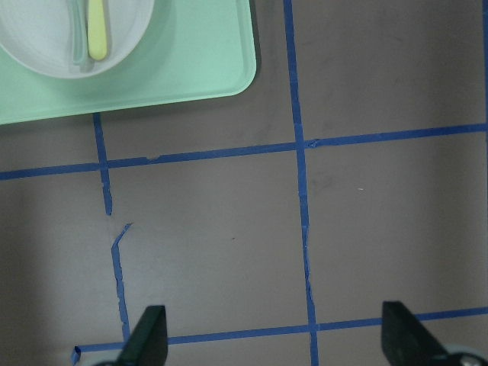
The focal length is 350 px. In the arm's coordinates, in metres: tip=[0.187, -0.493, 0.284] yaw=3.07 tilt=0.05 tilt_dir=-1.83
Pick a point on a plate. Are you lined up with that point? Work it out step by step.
Plate: at (36, 32)
Going straight down, the gripper lands at: (255, 218)
Offset right in the image: about -0.254 m
Offset up in the image: about 0.229 m
Image right, in the arm's axes = (cos(yaw), sin(yaw)) = (cos(3.07), sin(3.07)) = (-0.997, 0.072)
Image up, in the arm's axes = (-sin(yaw), cos(yaw)) = (-0.072, -0.997)
Move = offset right * image right + offset up * image up = -0.254 * (-0.997, 0.072) + 0.229 * (-0.072, -0.997) = (0.237, -0.247) m
Goal = tip + move = (0.187, -0.493) + (0.237, -0.247) = (0.424, -0.740) m
Distance to move = sqrt(0.237^2 + (-0.247)^2) = 0.342 m
Lined up (within 0.02 m)? 0.342 >= 0.02, so no
